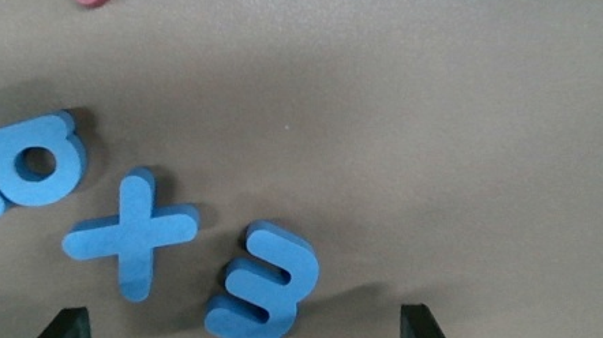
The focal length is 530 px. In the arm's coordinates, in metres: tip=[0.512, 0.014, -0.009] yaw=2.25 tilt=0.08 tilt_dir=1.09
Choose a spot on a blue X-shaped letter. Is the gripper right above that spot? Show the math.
Blue X-shaped letter: pixel (128, 236)
Spot straight below the gripper: (246, 315)
Gap right in the picture ≈ -0.032 m
Gap up in the picture ≈ 0.031 m
Picture right, in the arm's axes = (cos(yaw), sin(yaw)) = (cos(2.25), sin(2.25)) = (-0.628, 0.778)
Picture up, in the arm's axes = (-sin(yaw), cos(yaw)) = (-0.778, -0.628)
Move = gap right × picture right + gap up × picture up = -0.032 × (-0.628, 0.778) + 0.031 × (-0.778, -0.628) = (-0.004, -0.044) m
Target = tip + move = (0.512, 0.014) + (-0.004, -0.044) = (0.508, -0.030) m
Distance to move = √((-0.004)² + (-0.044)²) = 0.044 m
Lined up (within 0.02 m)? 0.044 ≥ 0.02, so no
